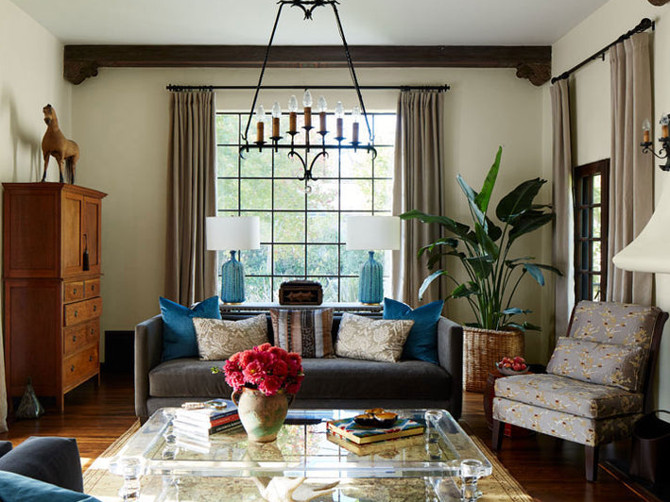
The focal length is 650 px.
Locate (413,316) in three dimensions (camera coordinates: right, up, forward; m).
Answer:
(0.55, -0.46, 4.55)

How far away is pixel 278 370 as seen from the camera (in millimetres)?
2835

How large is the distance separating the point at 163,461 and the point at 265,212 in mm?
4125

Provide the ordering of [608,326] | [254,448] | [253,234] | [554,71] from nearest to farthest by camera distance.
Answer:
[254,448] → [608,326] → [253,234] → [554,71]

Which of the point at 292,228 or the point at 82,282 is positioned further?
the point at 292,228

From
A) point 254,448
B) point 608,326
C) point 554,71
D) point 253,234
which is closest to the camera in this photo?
point 254,448

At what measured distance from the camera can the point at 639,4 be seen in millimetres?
4566

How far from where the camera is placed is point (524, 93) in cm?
645

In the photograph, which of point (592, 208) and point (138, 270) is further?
point (138, 270)

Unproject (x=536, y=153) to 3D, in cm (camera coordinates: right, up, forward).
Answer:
(196, 95, 643)

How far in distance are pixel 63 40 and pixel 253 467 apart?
497cm

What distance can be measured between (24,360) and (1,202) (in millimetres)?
1193

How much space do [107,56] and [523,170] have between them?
13.6 ft

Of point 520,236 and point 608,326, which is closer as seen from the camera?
point 608,326

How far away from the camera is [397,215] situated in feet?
20.8

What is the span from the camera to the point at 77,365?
16.6 feet

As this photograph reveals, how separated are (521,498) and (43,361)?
3479 mm

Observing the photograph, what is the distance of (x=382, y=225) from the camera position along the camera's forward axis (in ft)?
17.2

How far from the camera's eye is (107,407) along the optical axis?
496 cm

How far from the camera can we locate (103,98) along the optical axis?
6.35m

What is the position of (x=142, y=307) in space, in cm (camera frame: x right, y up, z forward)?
(-191, -56, 635)

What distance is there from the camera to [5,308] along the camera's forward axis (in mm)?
4751

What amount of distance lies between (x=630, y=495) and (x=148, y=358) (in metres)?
2.87
